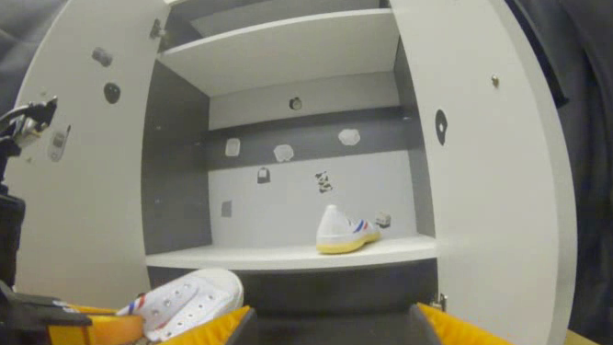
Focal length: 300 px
Which one is less deep in the scene, the spot at (249, 224) or the spot at (573, 289)?
1) the spot at (249, 224)
2) the spot at (573, 289)
2) the spot at (573, 289)
What's the straight distance from the spot at (141, 270) over to the spot at (533, 334)?
1) 52 cm
2) 35 cm
1) 52 cm
How far is the spot at (349, 156) from me, looking through this camera?
1) 69 cm
2) 46 cm
1) 69 cm
